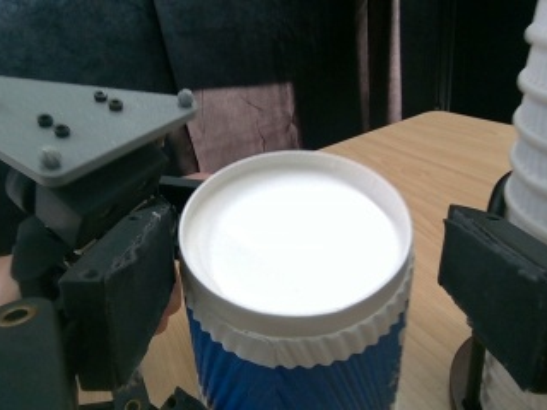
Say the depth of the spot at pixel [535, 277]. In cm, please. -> It's roughly 7.6 cm from the lens.
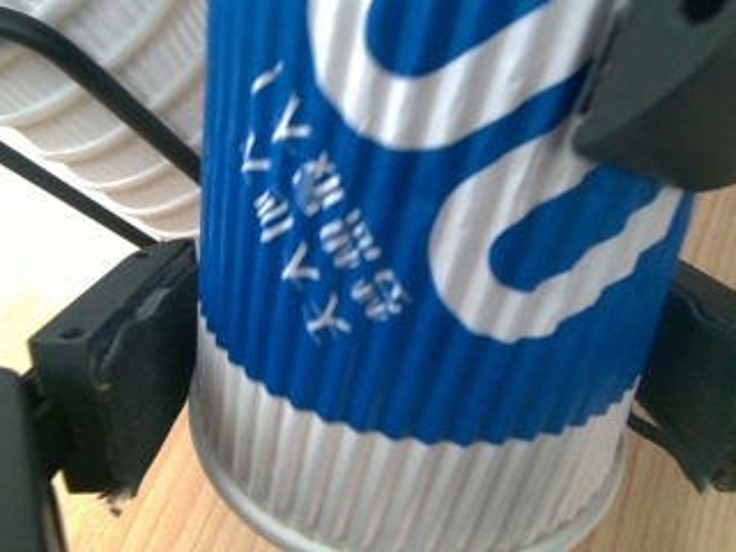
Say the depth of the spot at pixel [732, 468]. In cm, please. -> It's roughly 6.9 cm from the lens.
